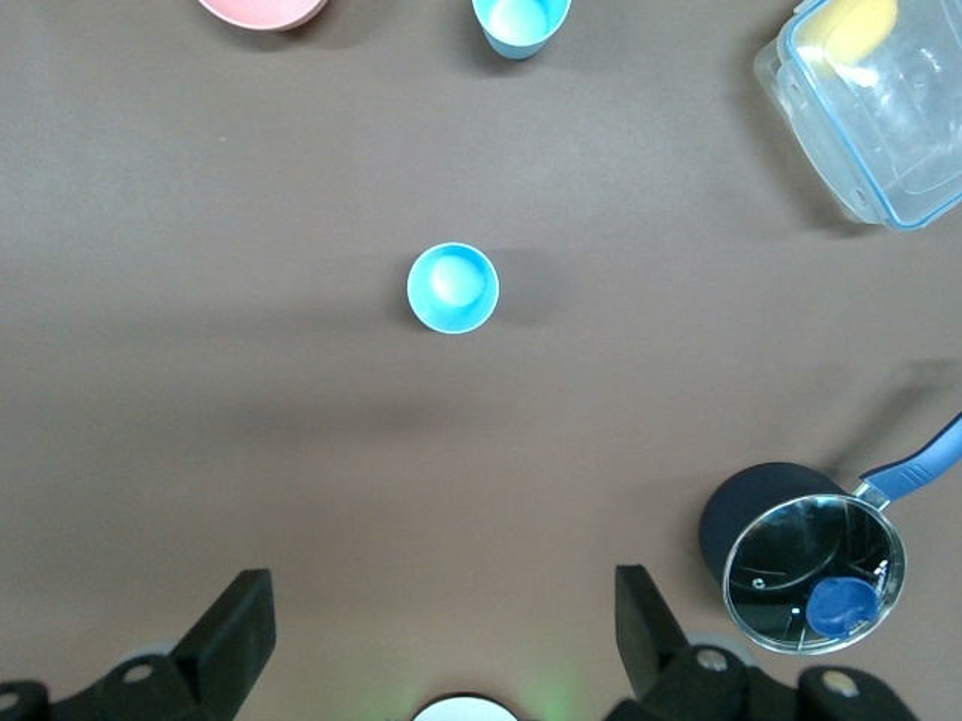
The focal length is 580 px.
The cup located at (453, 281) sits 56.0 cm from the camera.
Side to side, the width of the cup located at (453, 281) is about 8.4 cm.
